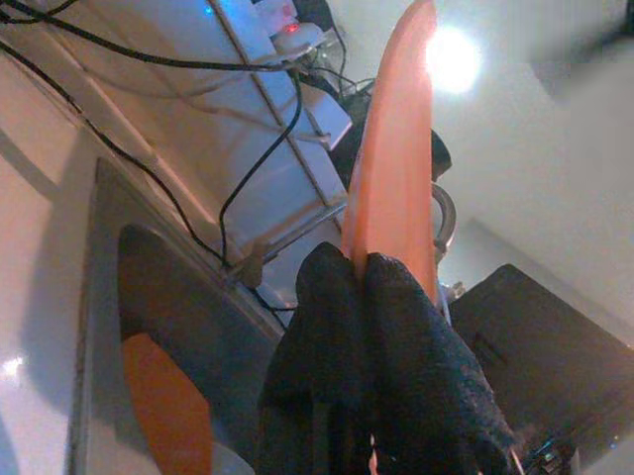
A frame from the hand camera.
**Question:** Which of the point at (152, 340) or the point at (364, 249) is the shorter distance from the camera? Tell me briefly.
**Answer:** The point at (364, 249), I think.

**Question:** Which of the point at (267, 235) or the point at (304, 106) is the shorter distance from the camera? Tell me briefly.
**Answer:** The point at (304, 106), I think.

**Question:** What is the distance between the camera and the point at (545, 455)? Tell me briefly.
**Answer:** About 61.9cm.

